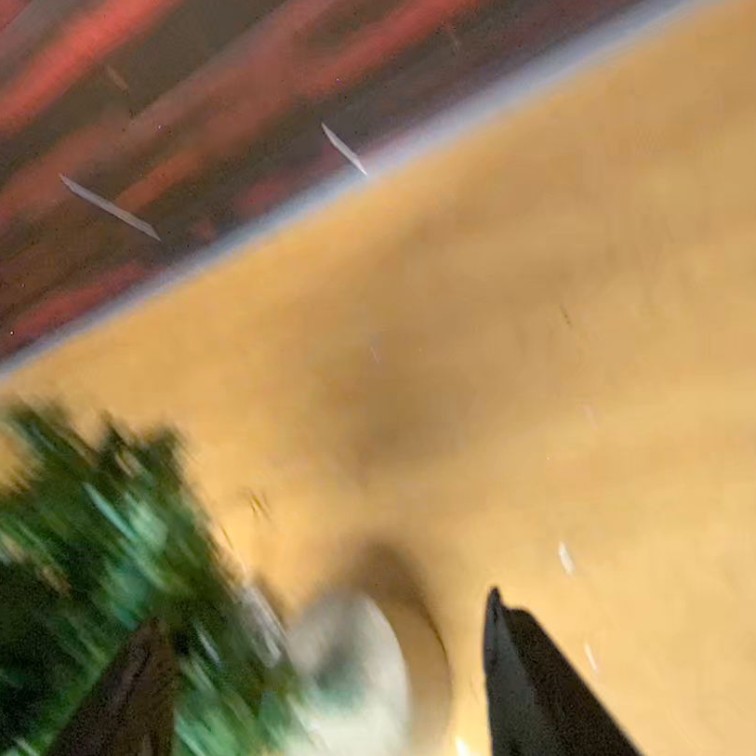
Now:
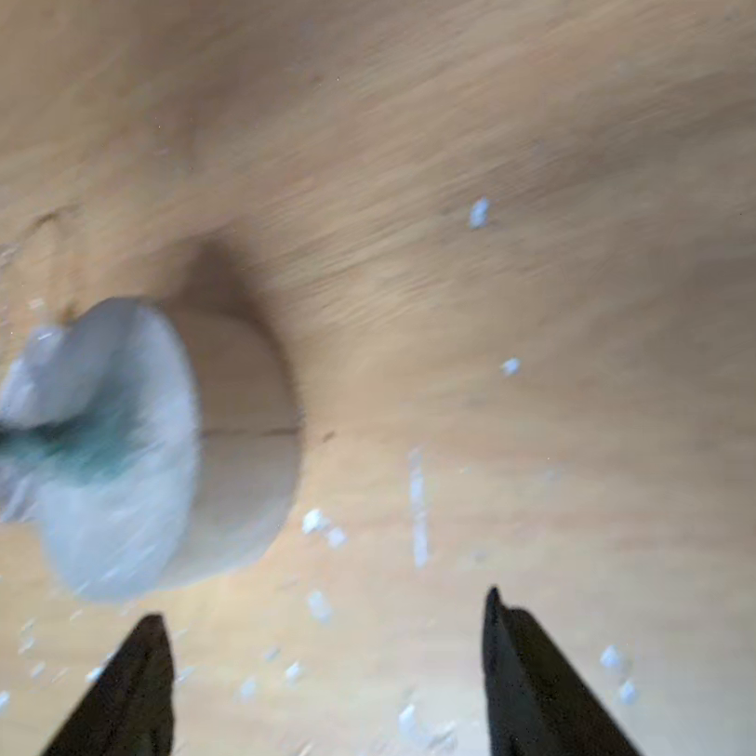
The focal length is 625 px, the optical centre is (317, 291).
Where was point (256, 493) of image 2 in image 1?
[432, 727]
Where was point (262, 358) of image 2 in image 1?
[427, 632]
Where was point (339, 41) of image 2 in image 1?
[468, 428]
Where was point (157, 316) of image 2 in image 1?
[371, 603]
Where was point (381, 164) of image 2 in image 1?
[501, 512]
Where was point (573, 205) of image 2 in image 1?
[619, 561]
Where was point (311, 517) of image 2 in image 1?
[460, 746]
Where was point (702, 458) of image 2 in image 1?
[701, 722]
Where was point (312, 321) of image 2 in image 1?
[458, 609]
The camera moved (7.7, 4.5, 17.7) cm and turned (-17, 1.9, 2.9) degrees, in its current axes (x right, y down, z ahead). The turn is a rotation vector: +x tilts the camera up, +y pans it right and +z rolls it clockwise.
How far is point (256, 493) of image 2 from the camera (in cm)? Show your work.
Match in image 1: (432, 727)
Lens distortion: small, but non-square pixels can throw off triangulation
Depth by eye ≈ 20.6 cm
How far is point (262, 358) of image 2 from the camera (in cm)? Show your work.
Match in image 1: (427, 632)
Lens distortion: small, but non-square pixels can throw off triangulation
Depth by eye ≈ 22.5 cm
